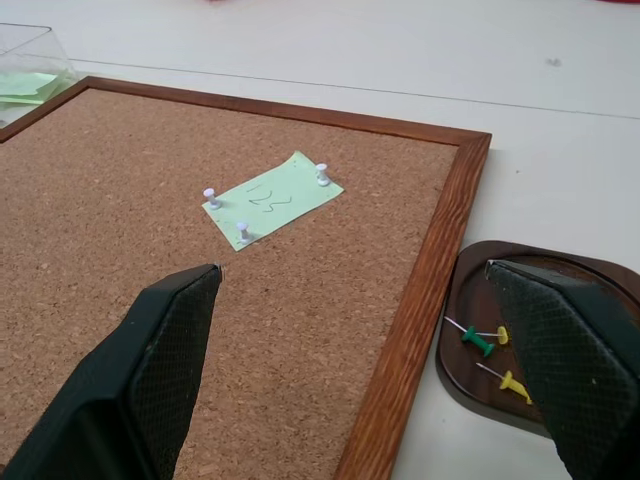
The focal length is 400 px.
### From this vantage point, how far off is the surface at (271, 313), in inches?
Around 7.4 inches

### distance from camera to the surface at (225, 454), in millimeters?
Around 147 millimeters

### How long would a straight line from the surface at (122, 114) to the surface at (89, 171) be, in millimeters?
Around 81 millimeters

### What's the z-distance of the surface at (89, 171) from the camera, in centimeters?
Around 28.7 centimeters

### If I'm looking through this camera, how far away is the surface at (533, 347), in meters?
Around 0.082 meters

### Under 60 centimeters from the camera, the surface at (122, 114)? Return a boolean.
True

